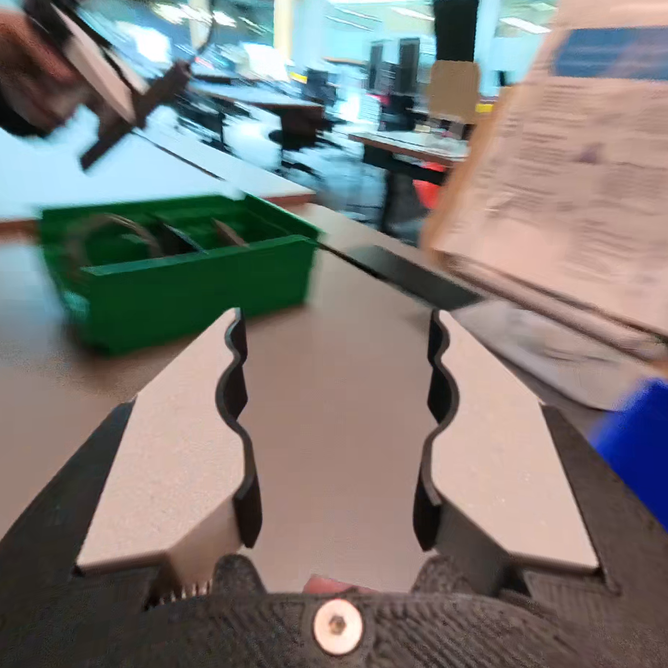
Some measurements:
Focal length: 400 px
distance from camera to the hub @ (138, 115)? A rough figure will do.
32 cm
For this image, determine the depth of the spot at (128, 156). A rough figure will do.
112 cm
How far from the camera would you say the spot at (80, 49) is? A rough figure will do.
31 cm
